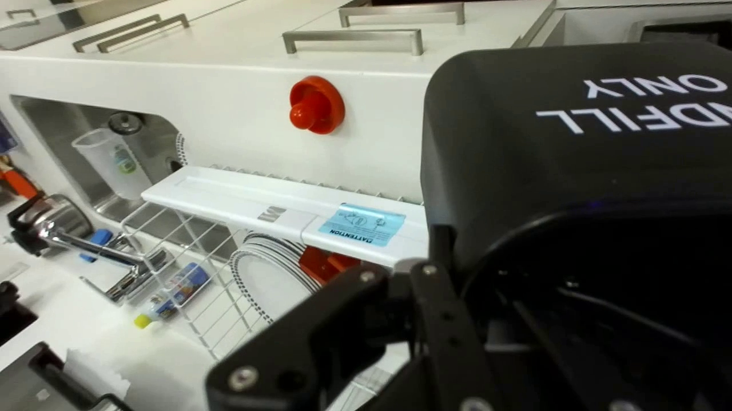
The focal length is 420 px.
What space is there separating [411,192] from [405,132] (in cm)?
9.0

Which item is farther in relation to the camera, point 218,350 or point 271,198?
point 218,350

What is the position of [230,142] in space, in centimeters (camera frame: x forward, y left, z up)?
(68.3, 22.6, 10.4)

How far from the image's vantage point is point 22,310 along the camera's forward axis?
1131 millimetres

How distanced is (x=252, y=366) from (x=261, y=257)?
65.9cm

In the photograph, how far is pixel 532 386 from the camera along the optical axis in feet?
0.291

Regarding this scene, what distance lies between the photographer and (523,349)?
0.099 meters

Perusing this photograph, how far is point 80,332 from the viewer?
1.063m

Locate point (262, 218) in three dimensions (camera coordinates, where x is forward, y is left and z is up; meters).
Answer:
(0.550, 0.141, -0.016)

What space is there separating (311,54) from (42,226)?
1.212 m

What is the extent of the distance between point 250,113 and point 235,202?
134 millimetres

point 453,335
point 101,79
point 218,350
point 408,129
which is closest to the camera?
point 453,335

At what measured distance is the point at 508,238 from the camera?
0.114 meters

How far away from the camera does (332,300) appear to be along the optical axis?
0.114 m

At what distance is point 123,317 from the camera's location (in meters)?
1.089

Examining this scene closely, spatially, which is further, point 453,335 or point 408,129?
point 408,129

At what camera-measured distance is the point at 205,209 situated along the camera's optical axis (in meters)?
0.590

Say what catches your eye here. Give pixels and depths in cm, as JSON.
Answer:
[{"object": "blue label", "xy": [363, 224], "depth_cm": 51.0}, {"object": "rack", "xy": [246, 196], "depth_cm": 60.2}]
